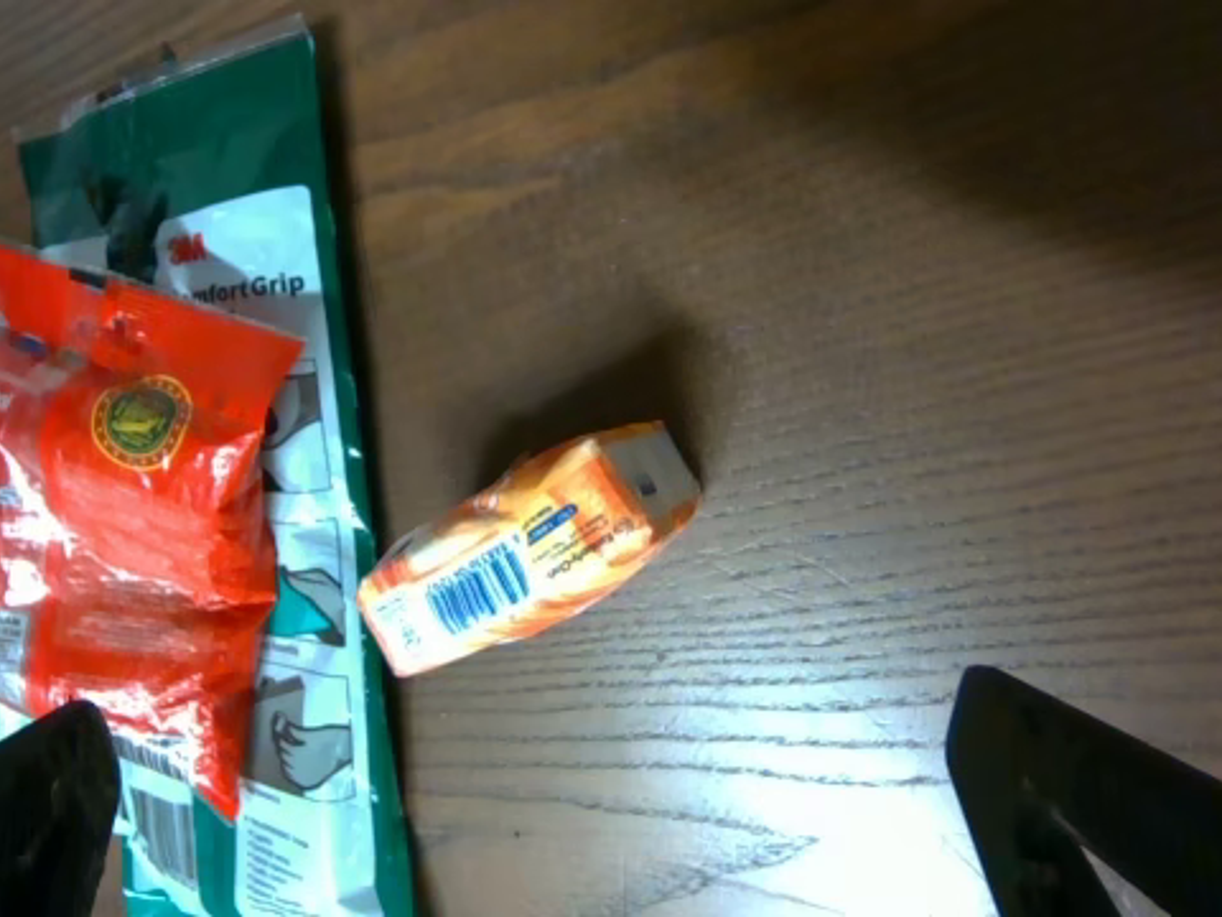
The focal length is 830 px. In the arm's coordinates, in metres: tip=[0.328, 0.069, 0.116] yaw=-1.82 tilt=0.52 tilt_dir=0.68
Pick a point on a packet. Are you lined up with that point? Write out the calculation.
Packet: pixel (500, 571)
Where the gripper would land: (721, 537)
Gap right in the image ~ -0.037 m
Gap up in the image ~ 0.000 m
Image right, in the arm's axes = (cos(yaw), sin(yaw)) = (cos(-1.82), sin(-1.82)) = (-0.247, -0.969)
Image up, in the arm's axes = (-sin(yaw), cos(yaw)) = (0.969, -0.247)
Move = gap right * image right + gap up * image up = -0.037 * (-0.247, -0.969) + 0.000 * (0.969, -0.247) = (0.009, 0.036) m
Goal = tip + move = (0.328, 0.069) + (0.009, 0.036) = (0.337, 0.105) m
Distance to move = sqrt(0.009**2 + 0.036**2) = 0.037 m
Lined up (within 0.02 m)? 0.037 >= 0.02, so no
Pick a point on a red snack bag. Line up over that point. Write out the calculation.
Red snack bag: pixel (126, 378)
Where the gripper would land: (721, 537)
Gap right in the image ~ -0.151 m
Gap up in the image ~ 0.039 m
Image right, in the arm's axes = (cos(yaw), sin(yaw)) = (cos(-1.82), sin(-1.82)) = (-0.247, -0.969)
Image up, in the arm's axes = (-sin(yaw), cos(yaw)) = (0.969, -0.247)
Move = gap right * image right + gap up * image up = -0.151 * (-0.247, -0.969) + 0.039 * (0.969, -0.247) = (0.075, 0.137) m
Goal = tip + move = (0.328, 0.069) + (0.075, 0.137) = (0.403, 0.206) m
Distance to move = sqrt(0.075**2 + 0.137**2) = 0.156 m
Lined up already (within 0.02 m)? 0.156 >= 0.02, so no
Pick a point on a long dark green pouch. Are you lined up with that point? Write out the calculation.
Long dark green pouch: pixel (176, 166)
Where the gripper would land: (721, 537)
Gap right in the image ~ -0.167 m
Gap up in the image ~ 0.102 m
Image right, in the arm's axes = (cos(yaw), sin(yaw)) = (cos(-1.82), sin(-1.82)) = (-0.247, -0.969)
Image up, in the arm's axes = (-sin(yaw), cos(yaw)) = (0.969, -0.247)
Move = gap right * image right + gap up * image up = -0.167 * (-0.247, -0.969) + 0.102 * (0.969, -0.247) = (0.140, 0.137) m
Goal = tip + move = (0.328, 0.069) + (0.140, 0.137) = (0.468, 0.206) m
Distance to move = sqrt(0.140**2 + 0.137**2) = 0.196 m
Lined up (within 0.02 m)? 0.196 >= 0.02, so no
